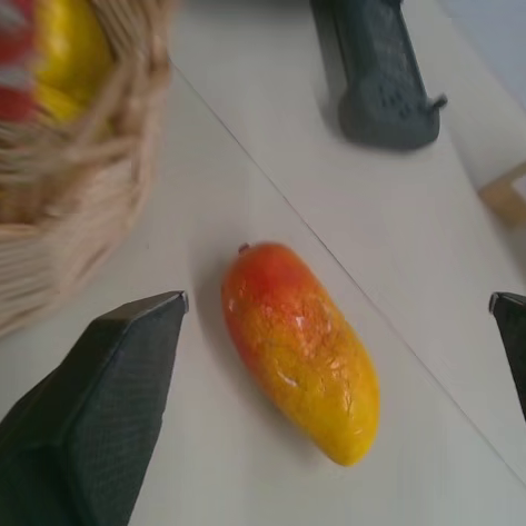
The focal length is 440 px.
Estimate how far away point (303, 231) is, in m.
0.290
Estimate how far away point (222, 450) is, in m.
0.202
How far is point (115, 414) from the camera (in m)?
0.065
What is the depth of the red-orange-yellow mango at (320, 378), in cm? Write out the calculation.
Actual size ≈ 11.3 cm
Endpoints: (237, 258), (369, 448)
Size in pixels = √((369 − 237)² + (448 − 258)²) = 231 px
Depth = focal length × actual size / size in pixels = 440 × 11.3 / 231 = 21.5 cm
